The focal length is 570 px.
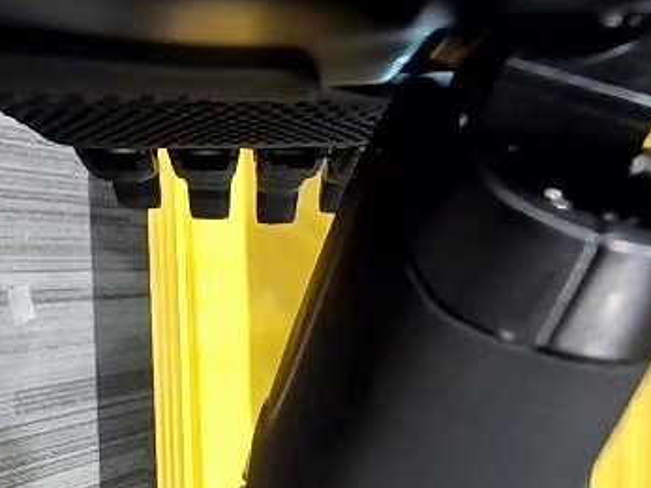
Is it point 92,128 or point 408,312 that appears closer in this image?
point 408,312

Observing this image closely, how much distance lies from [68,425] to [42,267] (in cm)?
18.5

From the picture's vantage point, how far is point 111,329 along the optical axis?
2.183ft

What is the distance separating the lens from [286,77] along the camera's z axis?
6.4 cm

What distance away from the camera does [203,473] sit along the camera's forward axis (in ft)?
1.737

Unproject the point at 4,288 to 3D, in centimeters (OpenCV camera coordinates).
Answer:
(-33.6, 4.6, 55.9)

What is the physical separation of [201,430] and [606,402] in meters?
0.512

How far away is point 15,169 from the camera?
57.2 centimetres

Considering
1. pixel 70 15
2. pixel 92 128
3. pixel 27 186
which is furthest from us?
pixel 27 186

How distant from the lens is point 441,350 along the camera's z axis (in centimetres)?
6.3

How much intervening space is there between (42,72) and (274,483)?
6.0 cm

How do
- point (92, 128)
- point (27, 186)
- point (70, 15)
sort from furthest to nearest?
point (27, 186) > point (92, 128) > point (70, 15)

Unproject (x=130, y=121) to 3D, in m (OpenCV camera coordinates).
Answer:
(-0.030, -0.019, 0.084)

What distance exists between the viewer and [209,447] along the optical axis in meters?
0.536

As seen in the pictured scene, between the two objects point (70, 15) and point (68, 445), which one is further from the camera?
point (68, 445)

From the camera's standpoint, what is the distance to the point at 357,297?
6.6 centimetres

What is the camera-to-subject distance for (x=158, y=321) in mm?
539

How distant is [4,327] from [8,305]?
0.078ft

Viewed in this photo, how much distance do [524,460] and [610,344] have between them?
1.7 cm

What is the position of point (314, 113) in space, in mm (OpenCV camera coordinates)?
(-2, -19, 83)

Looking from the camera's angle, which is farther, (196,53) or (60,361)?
(60,361)

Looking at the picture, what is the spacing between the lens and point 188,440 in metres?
0.527

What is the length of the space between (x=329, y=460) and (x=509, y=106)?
46 millimetres
